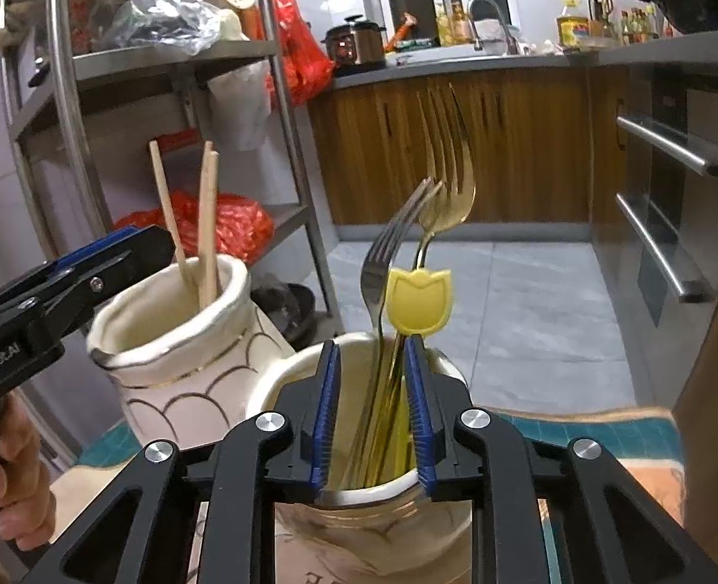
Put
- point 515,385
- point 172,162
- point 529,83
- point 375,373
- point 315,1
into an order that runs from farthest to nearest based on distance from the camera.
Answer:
point 315,1 → point 529,83 → point 515,385 → point 172,162 → point 375,373

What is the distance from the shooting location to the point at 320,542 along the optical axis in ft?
0.35

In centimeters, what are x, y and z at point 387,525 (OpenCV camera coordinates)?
(0.8, 7.5, 10.1)

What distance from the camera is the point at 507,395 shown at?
2.841 feet

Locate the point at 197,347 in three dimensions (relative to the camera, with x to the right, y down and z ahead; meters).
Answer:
(-0.057, 0.020, 0.121)

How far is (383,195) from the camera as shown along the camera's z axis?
162.0 cm

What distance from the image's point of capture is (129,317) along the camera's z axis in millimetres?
154

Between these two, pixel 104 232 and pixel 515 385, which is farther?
pixel 515 385

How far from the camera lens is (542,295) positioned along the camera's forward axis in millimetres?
1161

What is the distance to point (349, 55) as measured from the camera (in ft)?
4.58

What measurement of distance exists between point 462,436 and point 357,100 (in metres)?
1.58

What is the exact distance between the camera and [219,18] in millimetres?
510

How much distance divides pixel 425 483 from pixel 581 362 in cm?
100.8

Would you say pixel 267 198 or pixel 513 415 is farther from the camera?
pixel 267 198

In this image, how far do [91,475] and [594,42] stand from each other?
1.97 metres

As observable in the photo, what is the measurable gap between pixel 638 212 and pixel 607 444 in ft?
2.48

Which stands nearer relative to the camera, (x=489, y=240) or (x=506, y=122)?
(x=506, y=122)

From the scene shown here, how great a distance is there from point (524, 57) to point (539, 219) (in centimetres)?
67.0

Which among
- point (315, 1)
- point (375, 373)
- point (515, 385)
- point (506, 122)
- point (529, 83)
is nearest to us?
point (375, 373)

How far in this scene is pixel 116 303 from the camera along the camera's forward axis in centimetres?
15.1

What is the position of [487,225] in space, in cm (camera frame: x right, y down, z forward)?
(55.3, -27.9, 150.8)

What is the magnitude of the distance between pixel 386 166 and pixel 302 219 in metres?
0.77

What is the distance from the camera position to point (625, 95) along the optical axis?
0.67 m
